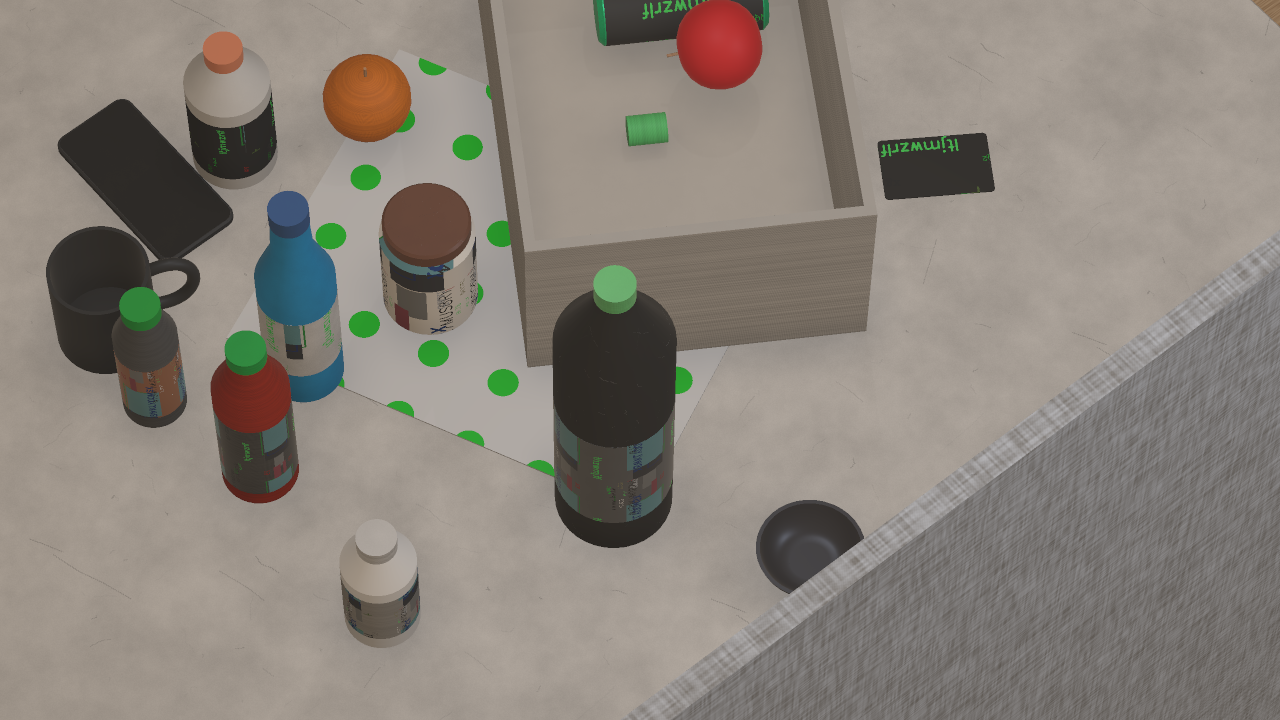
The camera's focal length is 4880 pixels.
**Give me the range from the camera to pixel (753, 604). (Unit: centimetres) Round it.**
about 360 cm

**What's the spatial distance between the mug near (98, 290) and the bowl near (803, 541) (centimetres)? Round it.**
about 58 cm

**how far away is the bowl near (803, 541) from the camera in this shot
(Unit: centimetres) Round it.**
about 363 cm

